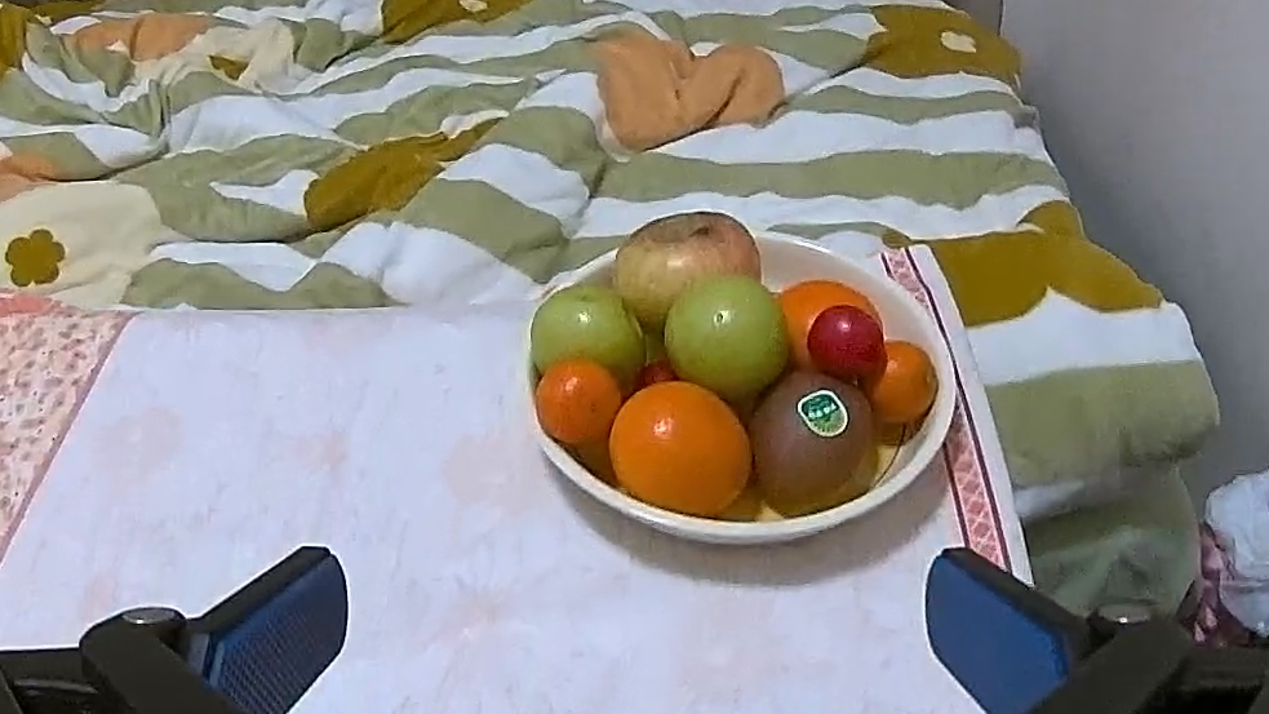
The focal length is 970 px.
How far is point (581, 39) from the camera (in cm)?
116.7
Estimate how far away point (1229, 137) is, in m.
0.823
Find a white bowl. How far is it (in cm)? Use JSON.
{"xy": [784, 256], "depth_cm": 50.5}
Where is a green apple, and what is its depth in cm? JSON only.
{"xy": [727, 332], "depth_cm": 40.6}
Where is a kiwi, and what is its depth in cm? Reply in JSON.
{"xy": [812, 425], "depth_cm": 39.1}
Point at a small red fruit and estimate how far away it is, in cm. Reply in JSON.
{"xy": [848, 349], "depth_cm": 40.6}
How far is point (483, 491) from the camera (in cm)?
42.7
